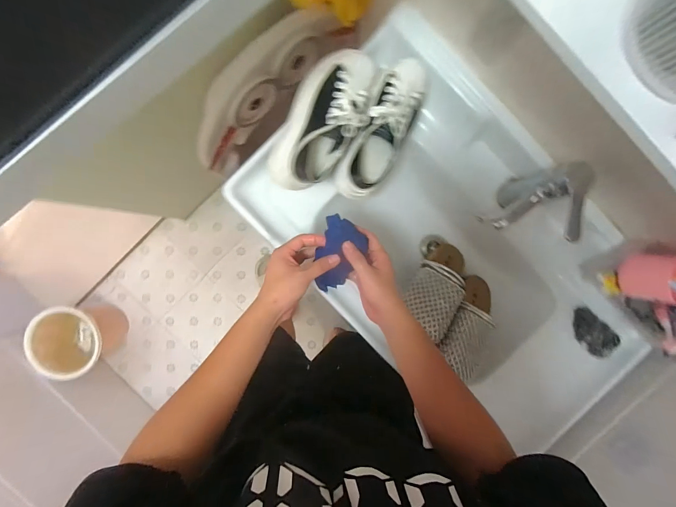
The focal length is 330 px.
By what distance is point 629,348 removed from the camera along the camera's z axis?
64.3 centimetres

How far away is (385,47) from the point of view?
608 mm

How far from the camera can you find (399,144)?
22.06 inches

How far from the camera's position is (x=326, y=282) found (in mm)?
518

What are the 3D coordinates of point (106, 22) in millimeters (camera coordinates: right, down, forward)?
(-273, -272, 387)

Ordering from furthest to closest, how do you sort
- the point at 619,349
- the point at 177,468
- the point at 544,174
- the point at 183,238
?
the point at 183,238 > the point at 619,349 > the point at 544,174 > the point at 177,468

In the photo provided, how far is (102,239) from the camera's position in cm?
179.4

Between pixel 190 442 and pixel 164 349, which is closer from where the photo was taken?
pixel 190 442

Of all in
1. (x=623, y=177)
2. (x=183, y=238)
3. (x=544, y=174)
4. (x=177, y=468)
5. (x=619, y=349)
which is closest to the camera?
(x=177, y=468)

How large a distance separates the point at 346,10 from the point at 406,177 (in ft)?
1.158

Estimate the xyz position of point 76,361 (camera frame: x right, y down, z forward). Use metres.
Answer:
(-1.055, 0.436, 1.327)

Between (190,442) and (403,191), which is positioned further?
(403,191)

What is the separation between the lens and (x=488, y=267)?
733 millimetres

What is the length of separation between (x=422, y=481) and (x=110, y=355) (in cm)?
161.2

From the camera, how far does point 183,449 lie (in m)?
0.372

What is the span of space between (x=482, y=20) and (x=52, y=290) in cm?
206.5

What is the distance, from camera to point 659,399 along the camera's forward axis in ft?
1.966

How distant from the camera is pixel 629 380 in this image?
2.120 ft

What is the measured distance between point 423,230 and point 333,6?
0.497m

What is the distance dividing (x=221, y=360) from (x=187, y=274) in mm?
1147

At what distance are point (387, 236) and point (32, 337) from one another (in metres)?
1.349

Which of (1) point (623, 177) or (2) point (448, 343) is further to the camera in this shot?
(2) point (448, 343)

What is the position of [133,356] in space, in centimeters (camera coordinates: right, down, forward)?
(-90.8, 45.4, 145.6)
